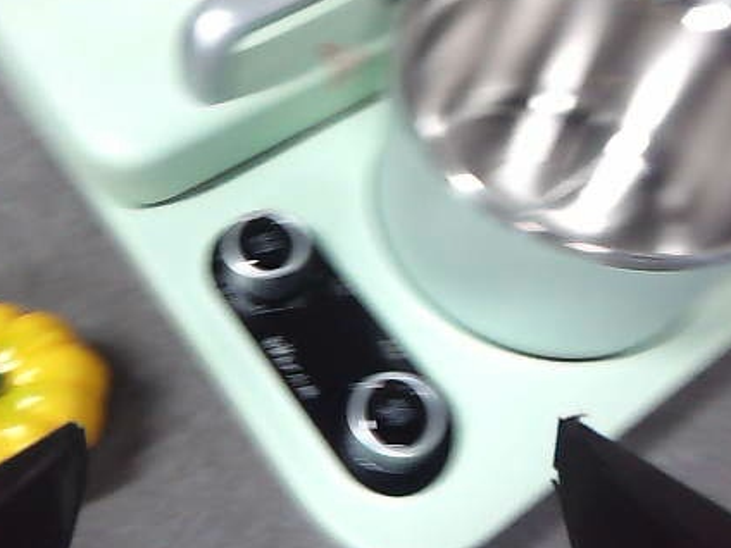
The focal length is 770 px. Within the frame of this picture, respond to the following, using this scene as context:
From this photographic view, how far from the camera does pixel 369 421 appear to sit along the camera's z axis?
0.925ft

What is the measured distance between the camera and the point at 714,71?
1.021ft

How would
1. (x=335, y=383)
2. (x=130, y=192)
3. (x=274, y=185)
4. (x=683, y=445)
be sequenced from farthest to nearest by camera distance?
(x=683, y=445) > (x=274, y=185) > (x=130, y=192) > (x=335, y=383)

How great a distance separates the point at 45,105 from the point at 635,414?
277 millimetres

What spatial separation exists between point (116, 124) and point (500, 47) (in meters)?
0.162

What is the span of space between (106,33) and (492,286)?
0.200 metres

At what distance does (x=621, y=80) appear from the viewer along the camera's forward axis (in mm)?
331

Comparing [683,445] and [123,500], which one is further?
[683,445]

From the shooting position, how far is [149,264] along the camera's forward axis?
0.324 m

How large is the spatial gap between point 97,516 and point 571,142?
256mm

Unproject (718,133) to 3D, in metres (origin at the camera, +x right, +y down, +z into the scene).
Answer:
(0.137, -0.055, 0.313)

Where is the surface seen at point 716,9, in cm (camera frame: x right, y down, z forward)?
(13.4, -10.1, 30.6)

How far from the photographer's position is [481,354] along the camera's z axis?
0.321 m

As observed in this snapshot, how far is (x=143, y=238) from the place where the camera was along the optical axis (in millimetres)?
329

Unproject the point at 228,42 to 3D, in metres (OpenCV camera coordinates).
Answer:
(-0.055, -0.092, 0.306)

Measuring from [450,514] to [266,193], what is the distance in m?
0.156

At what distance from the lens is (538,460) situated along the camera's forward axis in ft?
0.991

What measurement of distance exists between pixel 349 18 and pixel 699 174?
0.160 metres

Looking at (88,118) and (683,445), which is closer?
(88,118)

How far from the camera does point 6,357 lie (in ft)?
1.000

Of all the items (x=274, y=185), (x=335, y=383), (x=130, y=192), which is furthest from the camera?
(x=274, y=185)

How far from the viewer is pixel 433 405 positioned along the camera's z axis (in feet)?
0.948

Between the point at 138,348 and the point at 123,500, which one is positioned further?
the point at 138,348
